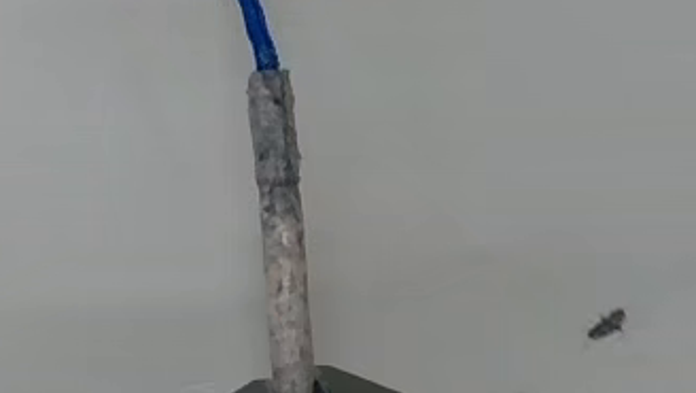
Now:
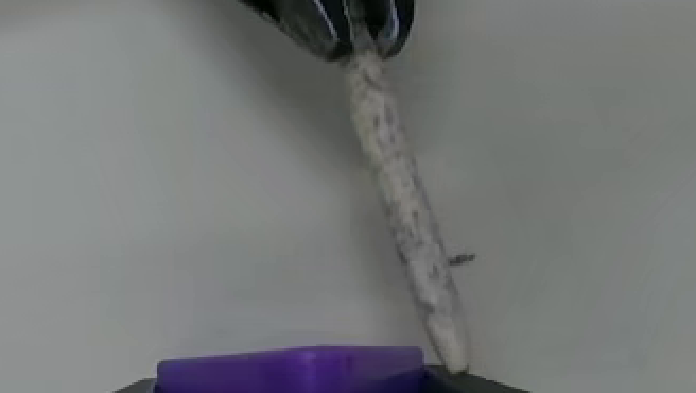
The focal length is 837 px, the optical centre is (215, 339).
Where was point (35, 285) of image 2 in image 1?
out of view
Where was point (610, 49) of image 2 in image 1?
[365, 223]
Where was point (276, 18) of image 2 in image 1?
moved
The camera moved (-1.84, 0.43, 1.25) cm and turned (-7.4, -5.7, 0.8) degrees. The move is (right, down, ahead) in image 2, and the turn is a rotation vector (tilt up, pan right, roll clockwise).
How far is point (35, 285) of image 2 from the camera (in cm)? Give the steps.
In image 1: out of view, so can't triangulate
Estimated depth ≈ 11.7 cm
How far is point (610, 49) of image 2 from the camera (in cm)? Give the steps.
In image 1: (365, 223)
Lens distortion: small
With the camera's turn undone = (365, 223) rotated by (7.4, 5.7, -0.8) degrees = (456, 103)
Shift in x = 456 − 610 = -154 px
Pixels from centre = 456 − 215 = 241 px
Depth = (focal length × move right − pixels from centre × move ahead) / shift = (837 × (-1.84) − 241 × 1.25) / (-154) = (-1540.08 − 301.25) / (-154) = -1841.33 / (-154) = 12.0 cm
